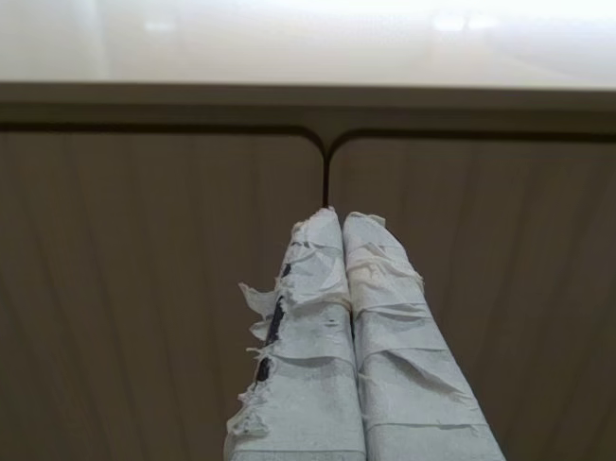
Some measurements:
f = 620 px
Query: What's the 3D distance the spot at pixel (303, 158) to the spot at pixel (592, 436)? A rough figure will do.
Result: 17 inches
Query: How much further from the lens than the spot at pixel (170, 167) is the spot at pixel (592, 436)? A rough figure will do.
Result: 7 inches
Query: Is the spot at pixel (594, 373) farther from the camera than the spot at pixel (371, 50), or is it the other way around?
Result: the spot at pixel (594, 373)
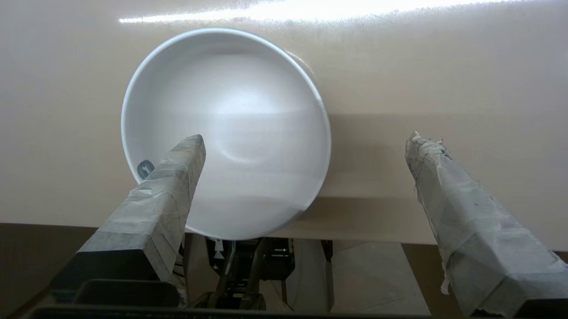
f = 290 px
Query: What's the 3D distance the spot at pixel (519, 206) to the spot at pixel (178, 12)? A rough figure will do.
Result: 11 inches
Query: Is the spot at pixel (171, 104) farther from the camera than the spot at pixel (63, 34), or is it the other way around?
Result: the spot at pixel (63, 34)
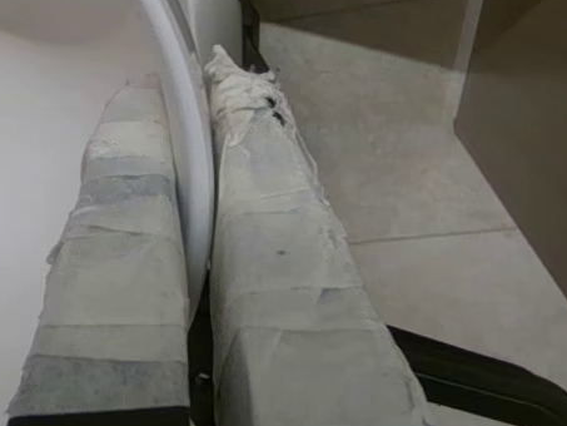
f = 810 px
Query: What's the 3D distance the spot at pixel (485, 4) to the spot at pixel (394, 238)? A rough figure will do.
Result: 14 inches
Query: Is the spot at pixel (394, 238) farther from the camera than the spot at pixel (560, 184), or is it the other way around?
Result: the spot at pixel (394, 238)
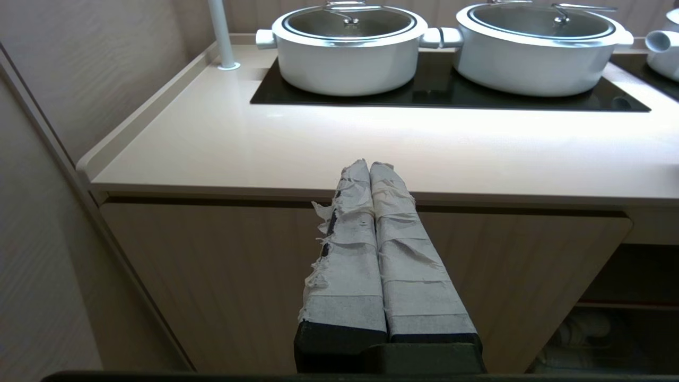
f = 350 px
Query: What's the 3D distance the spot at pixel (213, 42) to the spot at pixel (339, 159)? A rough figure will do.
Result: 30 inches
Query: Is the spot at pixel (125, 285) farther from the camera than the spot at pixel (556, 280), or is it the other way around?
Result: the spot at pixel (125, 285)
